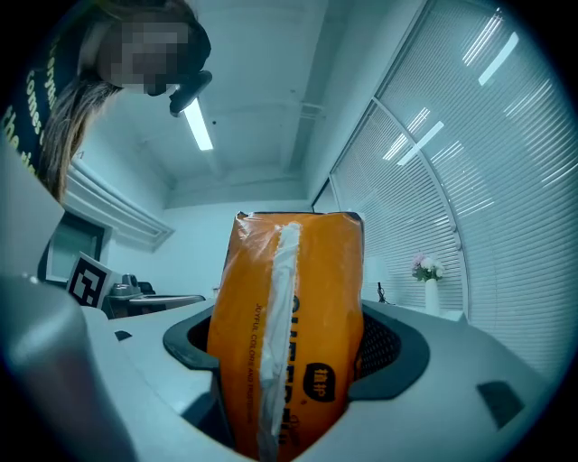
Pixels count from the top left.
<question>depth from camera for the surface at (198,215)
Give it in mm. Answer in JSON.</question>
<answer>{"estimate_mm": 2396}</answer>
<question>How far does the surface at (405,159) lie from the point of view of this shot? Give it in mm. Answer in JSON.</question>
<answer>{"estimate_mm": 738}</answer>
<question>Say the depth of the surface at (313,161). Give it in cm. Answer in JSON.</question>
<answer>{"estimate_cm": 236.0}</answer>
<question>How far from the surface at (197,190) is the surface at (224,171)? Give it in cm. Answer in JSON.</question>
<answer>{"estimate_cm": 74.0}</answer>
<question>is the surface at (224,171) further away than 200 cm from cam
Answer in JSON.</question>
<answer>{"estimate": true}</answer>
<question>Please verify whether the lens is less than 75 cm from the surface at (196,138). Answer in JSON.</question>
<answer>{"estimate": false}</answer>
